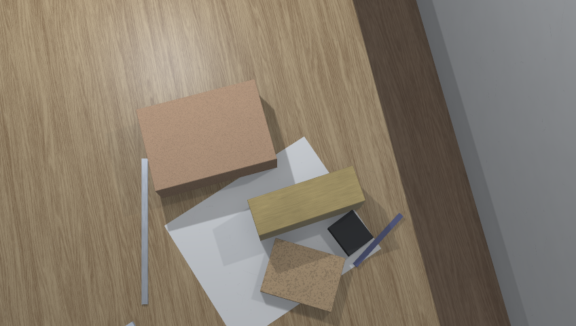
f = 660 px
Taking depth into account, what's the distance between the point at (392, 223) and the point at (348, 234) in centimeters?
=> 8.9 cm
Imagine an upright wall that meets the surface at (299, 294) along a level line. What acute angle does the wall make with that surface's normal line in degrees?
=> 0 deg
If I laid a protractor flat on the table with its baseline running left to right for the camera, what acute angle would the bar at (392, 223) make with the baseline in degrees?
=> 47 deg
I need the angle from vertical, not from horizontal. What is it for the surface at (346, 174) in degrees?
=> 90 deg
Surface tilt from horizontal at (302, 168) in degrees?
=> 0 deg
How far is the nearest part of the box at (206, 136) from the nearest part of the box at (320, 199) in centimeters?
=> 5.6 cm
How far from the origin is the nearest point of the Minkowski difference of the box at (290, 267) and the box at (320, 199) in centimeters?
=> 0.6 cm
